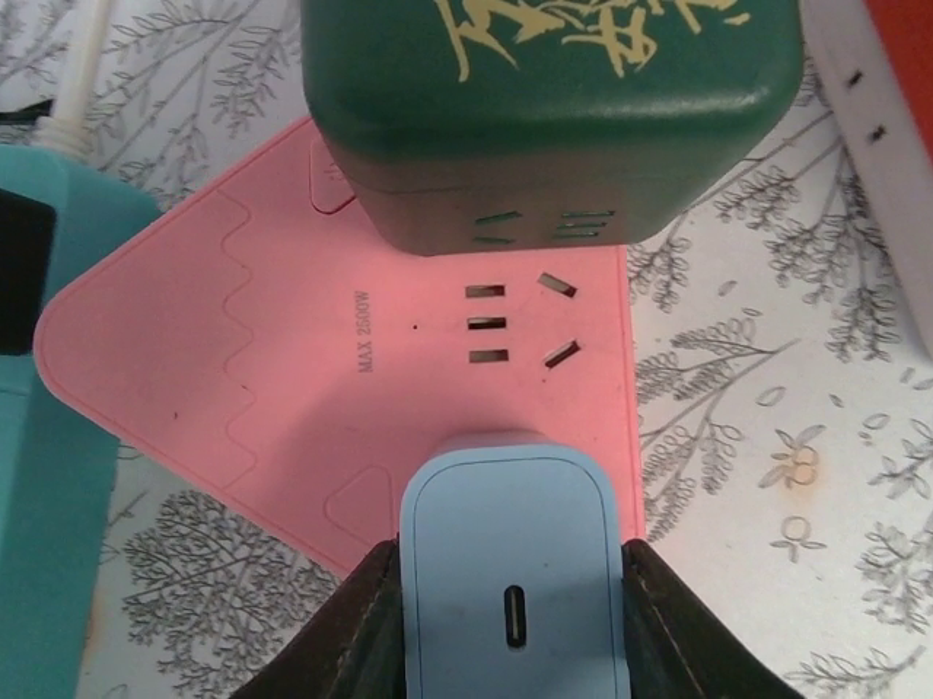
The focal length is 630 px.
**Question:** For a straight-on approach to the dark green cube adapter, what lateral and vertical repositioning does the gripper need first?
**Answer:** Right 0.1 centimetres; up 6.5 centimetres.

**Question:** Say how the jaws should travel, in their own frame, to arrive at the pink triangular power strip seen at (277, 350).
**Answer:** Left 4.5 centimetres; up 2.0 centimetres; forward 3.6 centimetres.

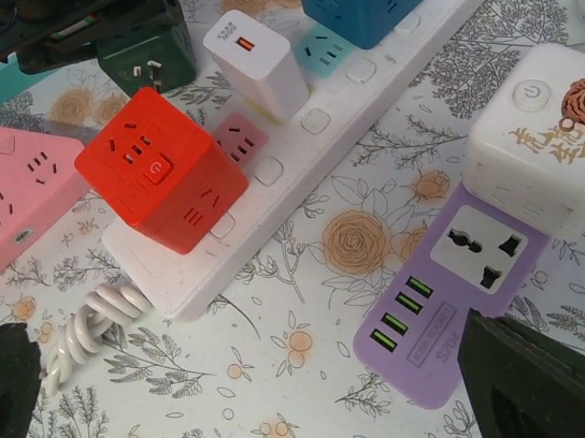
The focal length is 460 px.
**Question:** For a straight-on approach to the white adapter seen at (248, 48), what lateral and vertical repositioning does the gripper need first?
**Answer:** Left 0.7 centimetres; up 3.1 centimetres.

